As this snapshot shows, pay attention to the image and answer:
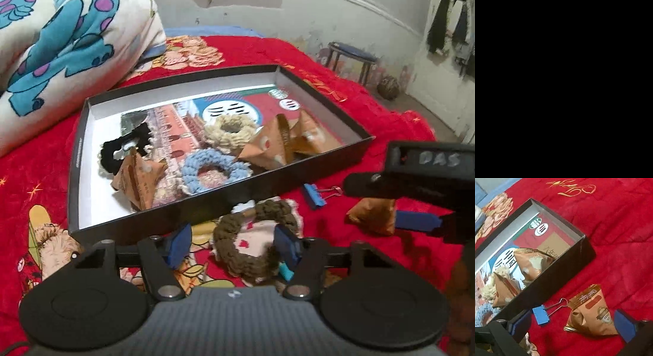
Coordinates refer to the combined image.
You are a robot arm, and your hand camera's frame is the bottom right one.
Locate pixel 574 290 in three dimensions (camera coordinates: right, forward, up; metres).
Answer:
(0.013, 0.209, -0.030)

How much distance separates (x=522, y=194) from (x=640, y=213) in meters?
0.411

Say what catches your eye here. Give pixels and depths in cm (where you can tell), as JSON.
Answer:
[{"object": "blue binder clip", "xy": [540, 315], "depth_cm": 20.5}, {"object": "snack packet", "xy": [591, 314]}]

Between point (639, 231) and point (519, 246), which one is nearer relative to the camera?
point (639, 231)

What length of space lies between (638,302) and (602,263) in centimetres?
7.2

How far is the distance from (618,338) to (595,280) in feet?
0.252

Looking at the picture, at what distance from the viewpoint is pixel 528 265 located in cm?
21.8

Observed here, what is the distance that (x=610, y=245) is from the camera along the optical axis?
21.8 centimetres

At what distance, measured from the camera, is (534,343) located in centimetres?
19.5

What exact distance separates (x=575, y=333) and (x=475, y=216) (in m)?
0.548

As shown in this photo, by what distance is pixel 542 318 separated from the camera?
20.2 centimetres

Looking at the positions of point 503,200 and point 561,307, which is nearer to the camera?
point 561,307

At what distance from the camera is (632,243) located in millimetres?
200

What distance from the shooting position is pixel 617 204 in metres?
0.226

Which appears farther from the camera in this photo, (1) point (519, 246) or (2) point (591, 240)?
(1) point (519, 246)

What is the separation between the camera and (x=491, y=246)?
14.08 inches

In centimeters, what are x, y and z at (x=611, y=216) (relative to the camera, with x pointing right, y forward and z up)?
(6.7, 22.3, 7.2)

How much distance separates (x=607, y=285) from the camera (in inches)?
7.40
